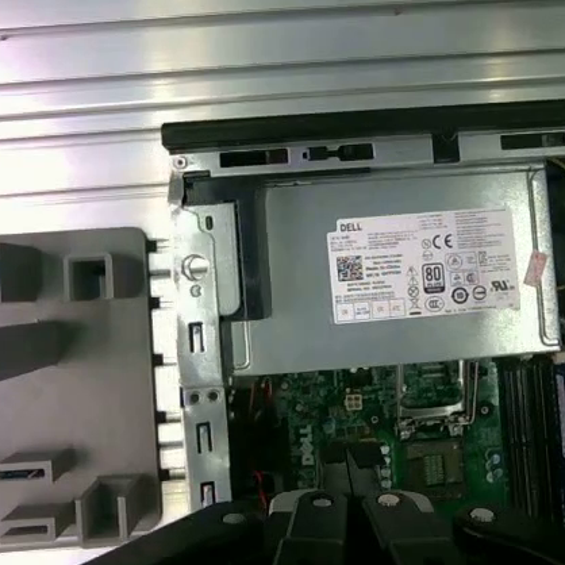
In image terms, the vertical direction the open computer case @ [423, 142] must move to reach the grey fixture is down.
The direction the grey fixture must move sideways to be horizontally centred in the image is right.
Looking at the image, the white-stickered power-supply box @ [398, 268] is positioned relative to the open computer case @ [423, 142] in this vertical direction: down.
